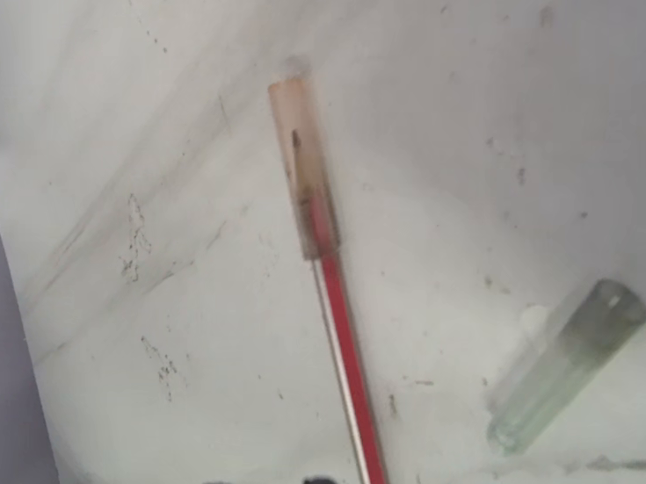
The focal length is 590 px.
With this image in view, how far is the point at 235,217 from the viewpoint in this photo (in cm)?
19.8

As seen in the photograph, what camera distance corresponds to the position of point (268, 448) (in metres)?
0.223

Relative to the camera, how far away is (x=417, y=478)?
176 millimetres

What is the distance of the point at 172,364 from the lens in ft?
0.846

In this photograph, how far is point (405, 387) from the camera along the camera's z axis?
0.556 feet

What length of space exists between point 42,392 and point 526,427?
34.4 cm

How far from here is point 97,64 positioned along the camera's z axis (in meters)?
0.232

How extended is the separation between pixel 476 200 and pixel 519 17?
0.125 feet

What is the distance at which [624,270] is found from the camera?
0.399ft

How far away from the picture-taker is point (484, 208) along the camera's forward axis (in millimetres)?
137

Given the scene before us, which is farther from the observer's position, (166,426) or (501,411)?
(166,426)

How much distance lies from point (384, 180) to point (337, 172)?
1.6 cm

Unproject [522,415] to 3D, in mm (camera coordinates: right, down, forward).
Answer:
(45, 36, 147)

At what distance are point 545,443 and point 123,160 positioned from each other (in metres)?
0.179

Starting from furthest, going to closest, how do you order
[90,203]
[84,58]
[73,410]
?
[73,410] > [90,203] > [84,58]

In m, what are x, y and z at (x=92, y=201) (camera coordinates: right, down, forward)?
(-0.109, -0.018, 0.267)

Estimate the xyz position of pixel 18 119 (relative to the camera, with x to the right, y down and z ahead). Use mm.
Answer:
(-168, -63, 304)

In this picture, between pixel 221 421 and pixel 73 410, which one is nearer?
pixel 221 421

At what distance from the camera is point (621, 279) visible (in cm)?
12.3

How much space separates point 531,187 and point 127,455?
26.9 centimetres

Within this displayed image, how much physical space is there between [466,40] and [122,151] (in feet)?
0.519

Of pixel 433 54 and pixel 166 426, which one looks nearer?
pixel 433 54

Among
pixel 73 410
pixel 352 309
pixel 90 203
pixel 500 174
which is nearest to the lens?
pixel 500 174
